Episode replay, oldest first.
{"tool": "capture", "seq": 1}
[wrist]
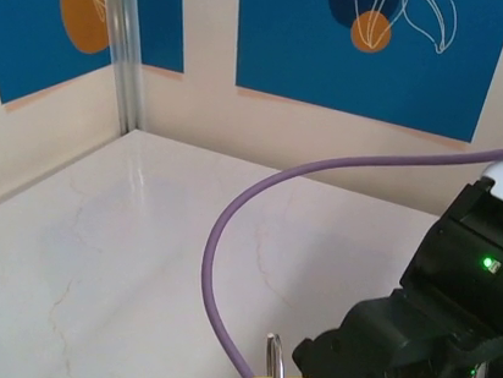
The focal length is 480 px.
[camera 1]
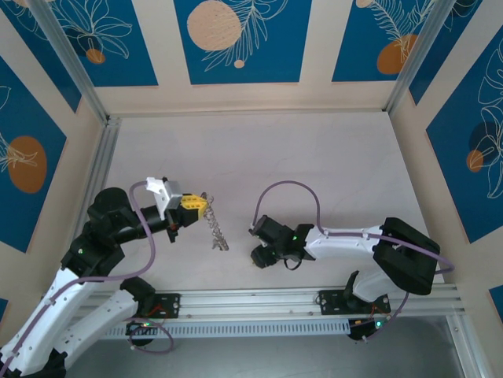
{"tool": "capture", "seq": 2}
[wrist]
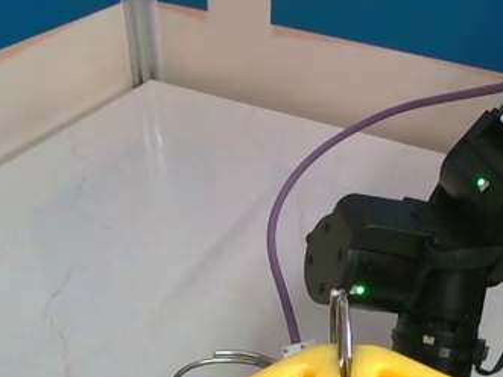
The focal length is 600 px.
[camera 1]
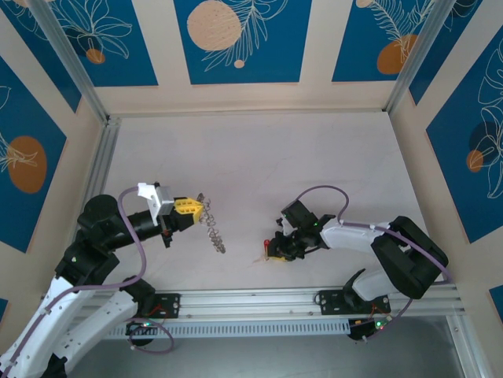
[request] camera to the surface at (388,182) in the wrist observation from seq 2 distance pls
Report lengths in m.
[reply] 0.766 m
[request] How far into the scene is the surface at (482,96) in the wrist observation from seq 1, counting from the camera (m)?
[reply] 0.702 m
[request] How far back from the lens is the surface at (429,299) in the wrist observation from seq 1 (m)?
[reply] 0.290 m
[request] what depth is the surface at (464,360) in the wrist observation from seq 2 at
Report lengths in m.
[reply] 0.376 m
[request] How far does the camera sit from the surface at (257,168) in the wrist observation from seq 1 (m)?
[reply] 0.895 m
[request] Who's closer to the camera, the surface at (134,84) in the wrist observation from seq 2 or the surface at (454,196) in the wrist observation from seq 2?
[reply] The surface at (454,196) in the wrist observation from seq 2
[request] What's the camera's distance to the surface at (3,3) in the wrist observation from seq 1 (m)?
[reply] 0.724 m
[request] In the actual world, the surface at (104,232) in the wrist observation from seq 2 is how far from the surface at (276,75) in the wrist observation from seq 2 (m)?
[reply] 0.388 m
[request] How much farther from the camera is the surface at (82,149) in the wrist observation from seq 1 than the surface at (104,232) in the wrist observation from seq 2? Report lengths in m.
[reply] 0.251 m
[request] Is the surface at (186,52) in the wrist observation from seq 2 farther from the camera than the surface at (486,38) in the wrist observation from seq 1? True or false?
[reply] True
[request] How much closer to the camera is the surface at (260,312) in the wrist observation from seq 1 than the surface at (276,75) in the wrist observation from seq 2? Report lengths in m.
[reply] 0.362 m
